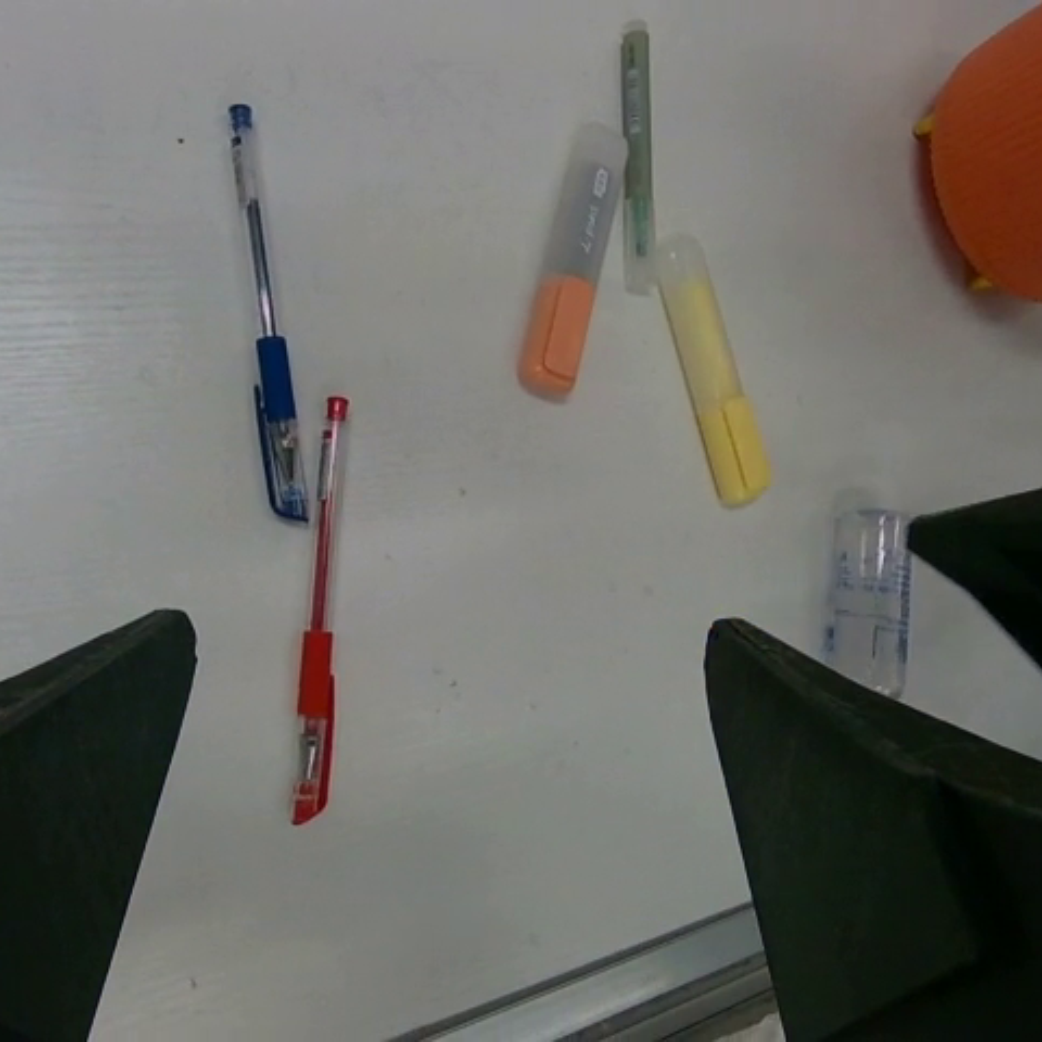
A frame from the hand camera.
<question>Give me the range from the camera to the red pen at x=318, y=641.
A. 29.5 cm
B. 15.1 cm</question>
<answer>A.</answer>
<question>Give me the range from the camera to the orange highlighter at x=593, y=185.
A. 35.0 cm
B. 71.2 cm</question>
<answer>A.</answer>
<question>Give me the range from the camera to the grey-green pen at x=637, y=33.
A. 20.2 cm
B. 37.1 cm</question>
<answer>B.</answer>
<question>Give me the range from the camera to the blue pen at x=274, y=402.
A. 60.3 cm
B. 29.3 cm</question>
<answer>B.</answer>
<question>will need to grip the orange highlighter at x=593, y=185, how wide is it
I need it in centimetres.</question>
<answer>2.3 cm</answer>
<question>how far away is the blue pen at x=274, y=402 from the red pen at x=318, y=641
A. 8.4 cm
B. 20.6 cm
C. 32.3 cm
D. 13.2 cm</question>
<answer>A.</answer>
